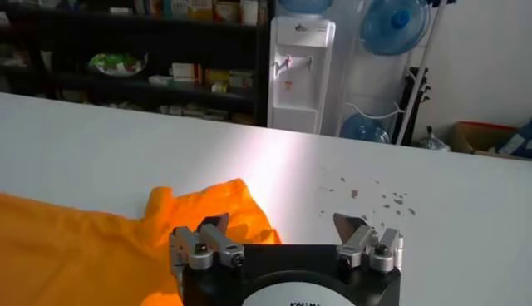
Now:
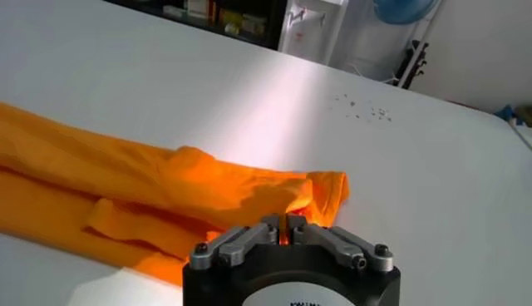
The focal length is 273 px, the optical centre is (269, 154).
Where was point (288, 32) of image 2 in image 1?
[276, 83]
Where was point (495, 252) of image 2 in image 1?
out of view
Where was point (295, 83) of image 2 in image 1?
[271, 174]
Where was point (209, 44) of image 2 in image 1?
[160, 134]
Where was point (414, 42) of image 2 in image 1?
[412, 69]
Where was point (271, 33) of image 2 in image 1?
[258, 87]
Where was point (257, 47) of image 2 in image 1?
[223, 125]
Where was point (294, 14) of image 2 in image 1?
[279, 64]
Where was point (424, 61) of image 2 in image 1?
[427, 87]
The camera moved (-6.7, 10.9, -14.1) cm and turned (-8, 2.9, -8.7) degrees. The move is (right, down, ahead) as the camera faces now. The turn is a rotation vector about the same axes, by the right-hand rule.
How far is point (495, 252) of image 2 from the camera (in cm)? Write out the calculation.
Match in image 1: out of view, so can't triangulate
Depth: about 29.8 cm
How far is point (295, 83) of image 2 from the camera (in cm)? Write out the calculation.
Match in image 1: (271, 174)
Lens distortion: small
With the camera's turn undone = (271, 174) rotated by (8, -2.9, 8.7) degrees = (257, 135)
Disparity in y = 135 - 83 = 52 px
Pixels from centre = 135 - 154 = -19 px
Depth = (focal length * move down - pixels from centre * move ahead) / disparity = (273 * 10.9 - (-19) * (-14.1)) / 52 = (2975.7 - 267.9) / 52 = 2707.8 / 52 = 52.1 cm
